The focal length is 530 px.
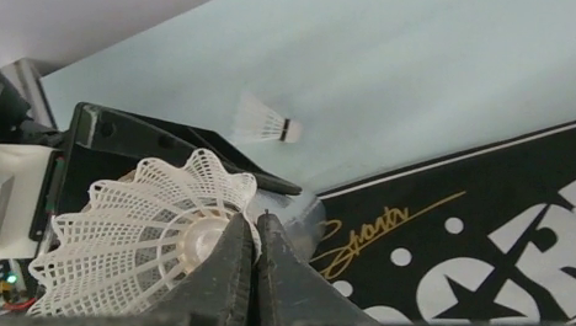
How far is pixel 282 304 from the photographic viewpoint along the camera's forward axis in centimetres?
8.3

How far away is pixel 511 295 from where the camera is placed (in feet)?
1.590

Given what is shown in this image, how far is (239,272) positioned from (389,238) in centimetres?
44.8

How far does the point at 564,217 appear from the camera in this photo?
525 millimetres

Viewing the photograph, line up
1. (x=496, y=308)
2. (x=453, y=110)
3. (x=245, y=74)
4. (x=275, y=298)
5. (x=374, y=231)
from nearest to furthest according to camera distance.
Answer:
(x=275, y=298) → (x=496, y=308) → (x=374, y=231) → (x=453, y=110) → (x=245, y=74)

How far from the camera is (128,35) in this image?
79.3 centimetres

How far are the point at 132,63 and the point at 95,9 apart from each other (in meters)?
0.105

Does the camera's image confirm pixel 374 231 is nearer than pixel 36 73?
Yes

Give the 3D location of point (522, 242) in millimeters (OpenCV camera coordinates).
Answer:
(221, 76, 515)

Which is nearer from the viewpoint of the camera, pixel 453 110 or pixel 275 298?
pixel 275 298

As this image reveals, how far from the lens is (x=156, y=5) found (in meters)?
0.780

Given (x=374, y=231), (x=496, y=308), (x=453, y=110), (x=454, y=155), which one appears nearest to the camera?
(x=496, y=308)

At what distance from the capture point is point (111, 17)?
29.77 inches

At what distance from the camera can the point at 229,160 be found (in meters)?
0.310

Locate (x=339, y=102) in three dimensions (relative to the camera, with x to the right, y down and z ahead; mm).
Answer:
(60, -72, 640)

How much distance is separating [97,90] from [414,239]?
0.444 m

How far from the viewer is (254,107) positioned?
0.611 m

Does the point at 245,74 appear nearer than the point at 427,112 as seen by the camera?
No

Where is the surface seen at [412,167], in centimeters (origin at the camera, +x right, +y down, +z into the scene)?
(13.2, 0.5, 57.3)

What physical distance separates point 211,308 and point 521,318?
45.3cm

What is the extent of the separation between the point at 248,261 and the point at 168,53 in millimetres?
650

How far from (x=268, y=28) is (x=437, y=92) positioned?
0.241 meters

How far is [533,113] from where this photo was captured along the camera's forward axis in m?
0.607
